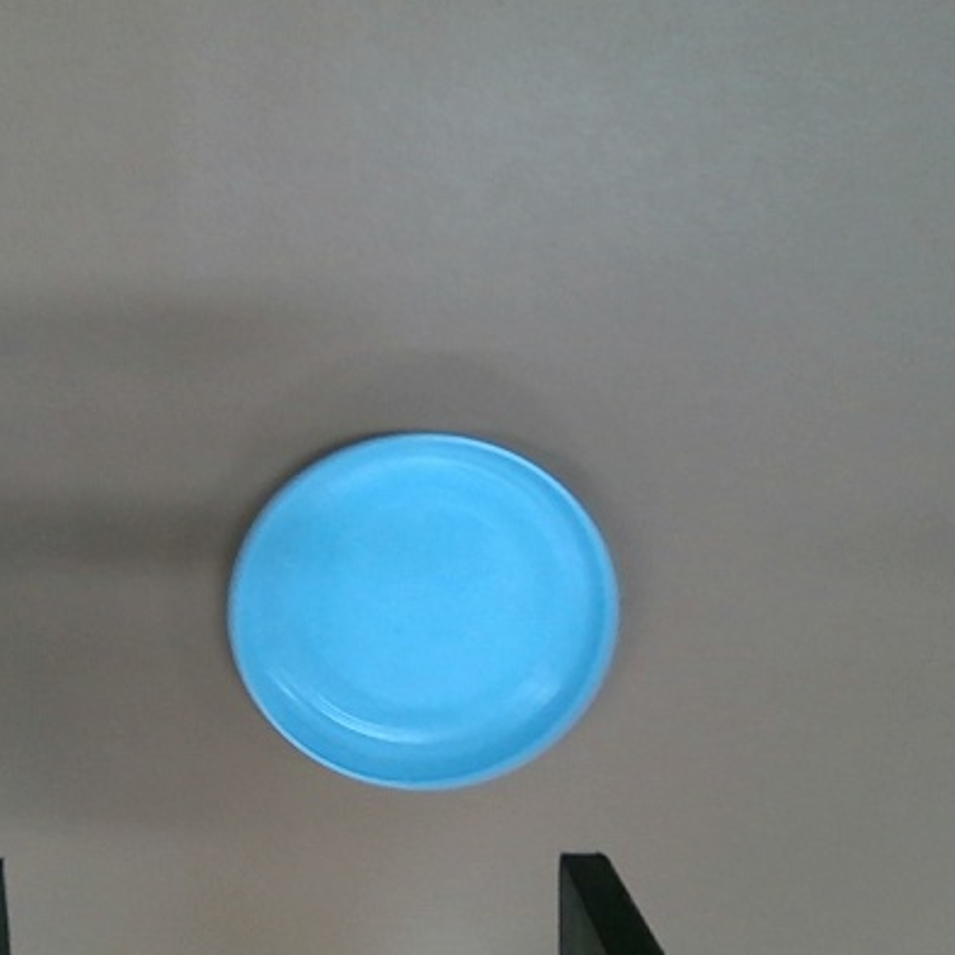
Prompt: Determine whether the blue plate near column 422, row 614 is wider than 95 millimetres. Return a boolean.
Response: true

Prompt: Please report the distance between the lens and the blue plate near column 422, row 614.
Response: about 506 millimetres

